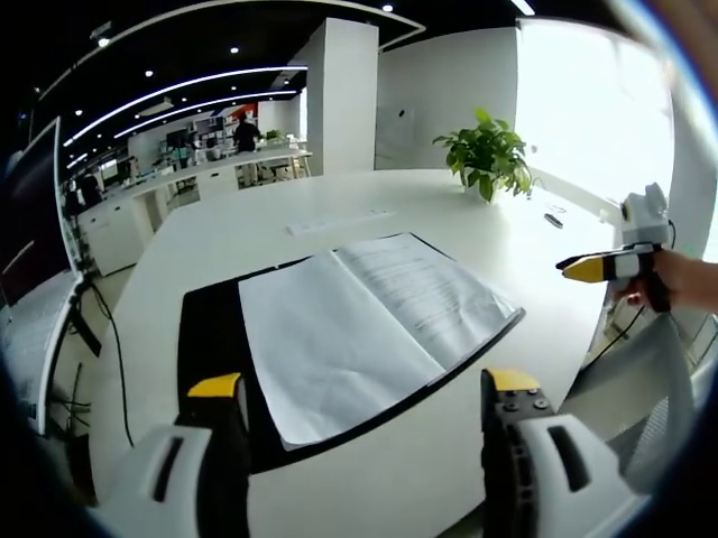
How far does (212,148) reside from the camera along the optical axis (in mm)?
3000

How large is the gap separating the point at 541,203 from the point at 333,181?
3.649ft

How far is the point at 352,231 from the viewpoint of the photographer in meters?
0.543

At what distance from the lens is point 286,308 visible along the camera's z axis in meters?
0.321

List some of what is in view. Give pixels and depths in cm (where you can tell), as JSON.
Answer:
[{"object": "folder", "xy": [370, 325], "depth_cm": 29.1}, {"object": "potted plant", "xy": [488, 163]}]

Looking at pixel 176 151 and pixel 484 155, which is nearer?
pixel 484 155

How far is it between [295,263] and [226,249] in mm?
195

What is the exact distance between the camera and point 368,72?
2.216 metres

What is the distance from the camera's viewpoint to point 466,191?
850 millimetres

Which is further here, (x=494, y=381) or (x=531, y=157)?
(x=531, y=157)

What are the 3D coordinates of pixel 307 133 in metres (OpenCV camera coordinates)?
(-0.724, -1.835, 2.768)

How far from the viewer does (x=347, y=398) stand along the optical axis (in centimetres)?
21.2

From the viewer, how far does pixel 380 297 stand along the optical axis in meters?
0.333

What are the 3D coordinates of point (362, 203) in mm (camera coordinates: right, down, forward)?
(5, -206, 717)

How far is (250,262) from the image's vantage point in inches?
16.80

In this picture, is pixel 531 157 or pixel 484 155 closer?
pixel 484 155

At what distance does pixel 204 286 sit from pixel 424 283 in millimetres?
383

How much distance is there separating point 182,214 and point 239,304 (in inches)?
26.98
